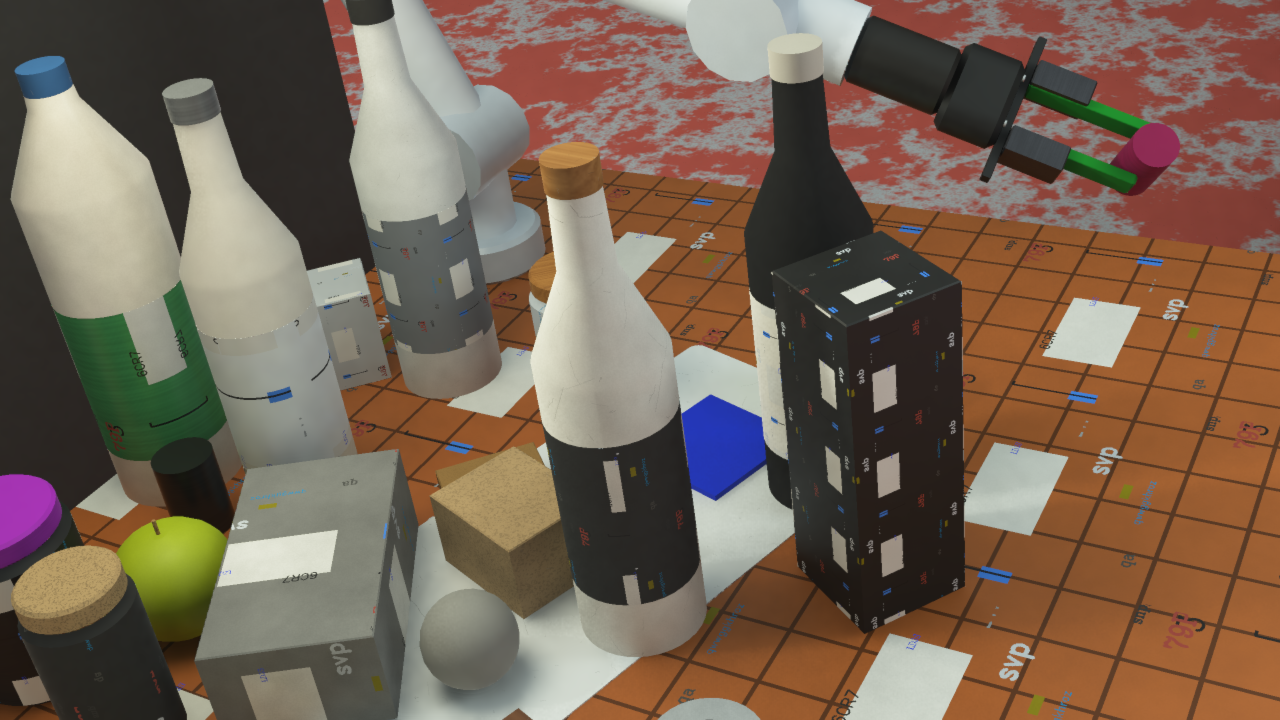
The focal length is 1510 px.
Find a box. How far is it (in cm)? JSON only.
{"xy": [313, 593], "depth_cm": 85.6}
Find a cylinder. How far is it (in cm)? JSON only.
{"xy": [193, 482], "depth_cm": 99.4}
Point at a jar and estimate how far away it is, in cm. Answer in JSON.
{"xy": [93, 639], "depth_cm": 78.9}
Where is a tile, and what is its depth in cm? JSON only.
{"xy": [721, 445], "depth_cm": 102.7}
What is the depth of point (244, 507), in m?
0.934
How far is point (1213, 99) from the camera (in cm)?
286.7
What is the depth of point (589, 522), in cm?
82.3
